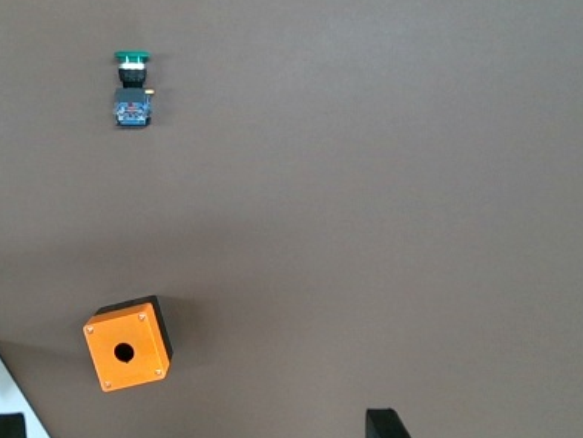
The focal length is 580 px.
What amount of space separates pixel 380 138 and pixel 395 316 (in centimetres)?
20.4

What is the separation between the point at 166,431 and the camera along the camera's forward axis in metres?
0.685

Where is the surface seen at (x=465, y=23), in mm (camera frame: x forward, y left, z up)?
(622, -182, 207)

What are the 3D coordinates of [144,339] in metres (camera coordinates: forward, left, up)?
(0.601, 0.157, -0.128)

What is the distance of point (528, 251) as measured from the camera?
668mm

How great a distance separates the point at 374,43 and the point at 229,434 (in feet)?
1.575

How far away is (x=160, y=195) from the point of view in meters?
0.638

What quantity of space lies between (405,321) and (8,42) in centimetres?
54.6

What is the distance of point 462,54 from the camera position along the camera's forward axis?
2.060ft

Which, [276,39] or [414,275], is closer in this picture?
[276,39]

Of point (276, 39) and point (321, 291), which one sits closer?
point (276, 39)

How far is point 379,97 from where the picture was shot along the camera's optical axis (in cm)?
63.1

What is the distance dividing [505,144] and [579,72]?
106 mm

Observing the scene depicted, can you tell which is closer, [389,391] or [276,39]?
[276,39]

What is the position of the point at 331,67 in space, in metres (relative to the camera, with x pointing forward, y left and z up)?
(0.624, -0.042, 0.163)

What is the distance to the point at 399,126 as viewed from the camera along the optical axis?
0.638 m

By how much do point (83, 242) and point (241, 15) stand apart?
0.309m

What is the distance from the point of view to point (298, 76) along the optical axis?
0.624m

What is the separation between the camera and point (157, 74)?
61.6 cm

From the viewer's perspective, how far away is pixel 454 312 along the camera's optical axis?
67.6 cm

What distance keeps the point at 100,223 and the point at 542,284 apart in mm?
505
